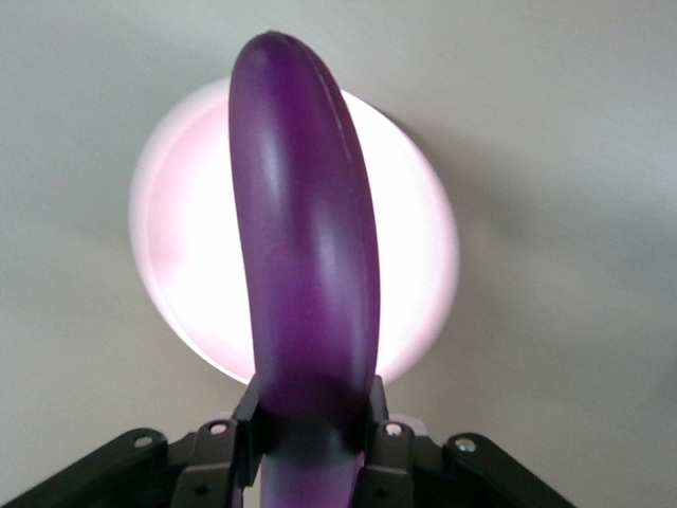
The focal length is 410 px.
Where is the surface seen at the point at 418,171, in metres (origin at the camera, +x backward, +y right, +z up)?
(-0.215, 0.040, 0.045)

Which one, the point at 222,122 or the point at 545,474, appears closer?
the point at 222,122

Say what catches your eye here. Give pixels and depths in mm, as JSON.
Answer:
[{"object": "eggplant", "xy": [304, 255], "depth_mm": 100}]

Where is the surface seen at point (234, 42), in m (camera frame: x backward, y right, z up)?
(-0.241, -0.064, 0.127)

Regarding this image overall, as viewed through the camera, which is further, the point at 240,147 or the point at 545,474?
the point at 545,474

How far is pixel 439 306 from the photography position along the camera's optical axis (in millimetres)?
261

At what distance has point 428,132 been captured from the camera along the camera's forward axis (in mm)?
233

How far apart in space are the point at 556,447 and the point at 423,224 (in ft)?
0.595

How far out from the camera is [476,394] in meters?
0.275

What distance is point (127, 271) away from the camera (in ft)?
1.000

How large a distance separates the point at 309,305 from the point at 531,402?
22.6cm

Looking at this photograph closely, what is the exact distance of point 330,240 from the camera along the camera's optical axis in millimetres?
100

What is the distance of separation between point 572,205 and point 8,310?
1.415 feet

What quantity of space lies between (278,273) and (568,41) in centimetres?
20.2

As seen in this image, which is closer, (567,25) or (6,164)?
(567,25)

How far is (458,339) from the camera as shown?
0.872 ft

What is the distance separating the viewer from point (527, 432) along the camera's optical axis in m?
0.275

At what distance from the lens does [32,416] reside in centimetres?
37.5
